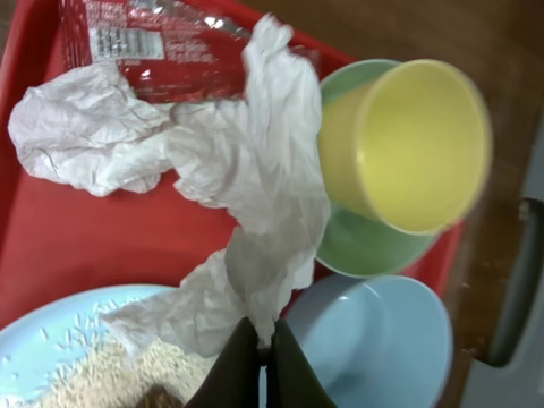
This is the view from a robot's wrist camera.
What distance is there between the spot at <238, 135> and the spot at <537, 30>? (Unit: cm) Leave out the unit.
29.0
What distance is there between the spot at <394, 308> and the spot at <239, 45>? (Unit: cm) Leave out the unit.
20.2
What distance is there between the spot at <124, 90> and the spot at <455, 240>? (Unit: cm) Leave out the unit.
25.5
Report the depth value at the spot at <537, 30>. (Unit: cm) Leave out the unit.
31.1
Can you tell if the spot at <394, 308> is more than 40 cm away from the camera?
No.
